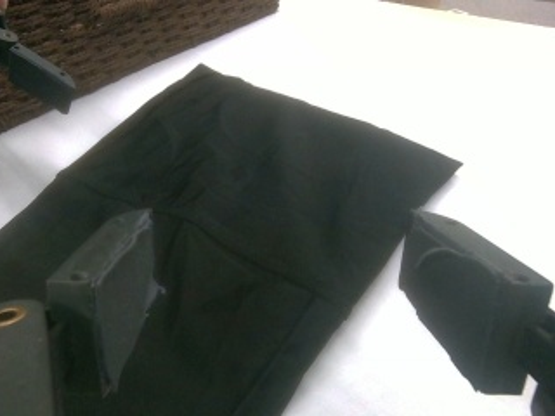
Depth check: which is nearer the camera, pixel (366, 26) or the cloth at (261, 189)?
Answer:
The cloth at (261, 189)
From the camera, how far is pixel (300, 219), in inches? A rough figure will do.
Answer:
9 inches
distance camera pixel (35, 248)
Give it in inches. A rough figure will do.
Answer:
9 inches
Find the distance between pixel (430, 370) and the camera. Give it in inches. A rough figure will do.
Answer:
6 inches
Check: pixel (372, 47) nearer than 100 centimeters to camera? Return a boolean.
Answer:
True
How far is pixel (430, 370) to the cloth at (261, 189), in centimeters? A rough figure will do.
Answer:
15 centimeters
